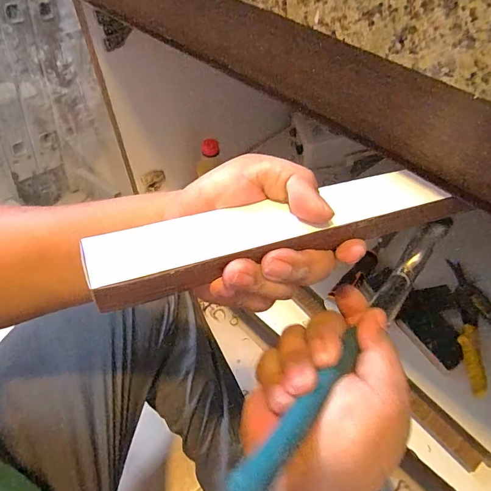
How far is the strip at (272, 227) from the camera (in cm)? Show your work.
Endpoints: (85, 279), (458, 199)
True span: about 22.5 cm
Span in pixels = sqrt((458 - 85)^2 + (279 - 199)^2) = 381 px
Focal length: about 380 px
Depth = focal length * true span / span in pixels = 380 * 22.5 / 381 = 22.4 cm
